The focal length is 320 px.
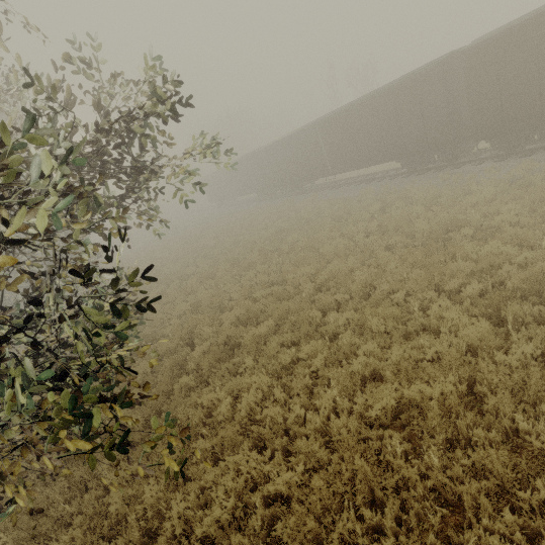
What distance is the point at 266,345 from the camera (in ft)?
29.1

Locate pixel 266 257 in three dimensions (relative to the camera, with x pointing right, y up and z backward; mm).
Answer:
(-261, 727, -15846)

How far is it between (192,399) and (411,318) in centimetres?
532

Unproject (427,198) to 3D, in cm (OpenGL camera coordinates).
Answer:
(686, 325, -1410)

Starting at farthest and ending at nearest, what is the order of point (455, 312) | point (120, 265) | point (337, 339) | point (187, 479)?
point (120, 265), point (337, 339), point (455, 312), point (187, 479)

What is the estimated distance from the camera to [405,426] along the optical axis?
5112 millimetres

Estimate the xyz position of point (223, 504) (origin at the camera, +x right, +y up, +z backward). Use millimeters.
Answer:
(-695, -3357, -4623)

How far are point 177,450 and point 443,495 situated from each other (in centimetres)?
435

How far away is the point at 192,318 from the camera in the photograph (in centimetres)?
1140

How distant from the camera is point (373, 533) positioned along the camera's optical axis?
3.90 metres

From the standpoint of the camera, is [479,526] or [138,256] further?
[138,256]

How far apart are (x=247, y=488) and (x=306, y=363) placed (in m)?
2.75

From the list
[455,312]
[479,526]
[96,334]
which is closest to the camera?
[96,334]

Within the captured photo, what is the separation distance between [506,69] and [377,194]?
7.92 meters

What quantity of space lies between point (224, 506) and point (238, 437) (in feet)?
3.42

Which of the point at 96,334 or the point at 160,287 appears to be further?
the point at 160,287

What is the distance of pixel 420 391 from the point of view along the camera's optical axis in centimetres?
547

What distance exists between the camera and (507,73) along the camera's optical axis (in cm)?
1223

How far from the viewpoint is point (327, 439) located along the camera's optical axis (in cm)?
488

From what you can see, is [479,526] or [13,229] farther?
[479,526]

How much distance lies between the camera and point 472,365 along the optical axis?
16.7 ft

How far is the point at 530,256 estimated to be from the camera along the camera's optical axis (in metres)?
7.19

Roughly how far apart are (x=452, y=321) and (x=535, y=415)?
240 centimetres
